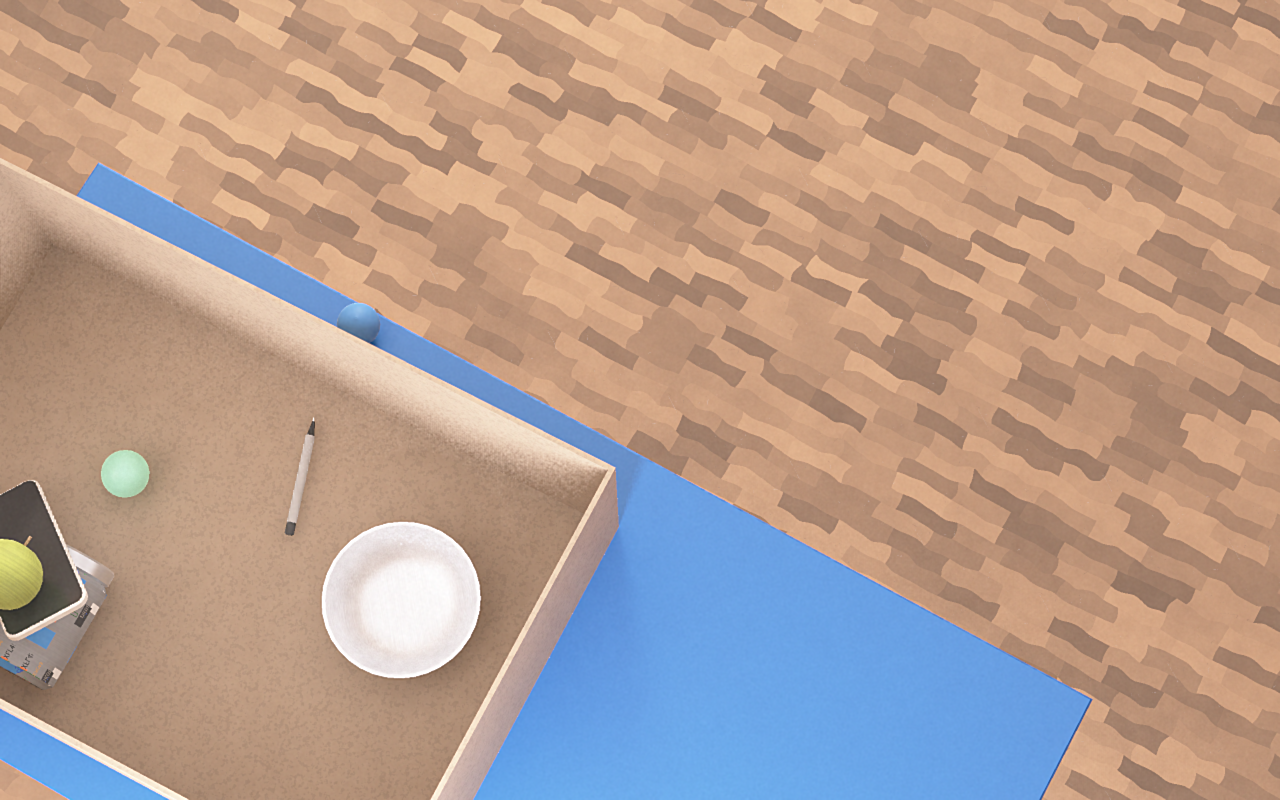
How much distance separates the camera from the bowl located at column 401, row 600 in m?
2.20

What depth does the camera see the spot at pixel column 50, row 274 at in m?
2.29

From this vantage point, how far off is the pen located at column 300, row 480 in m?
2.23

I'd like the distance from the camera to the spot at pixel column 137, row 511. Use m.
2.23

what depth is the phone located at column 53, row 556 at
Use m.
2.13

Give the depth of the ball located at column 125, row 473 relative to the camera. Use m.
2.19

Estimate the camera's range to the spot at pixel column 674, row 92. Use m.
3.26

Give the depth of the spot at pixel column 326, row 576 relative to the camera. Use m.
2.17

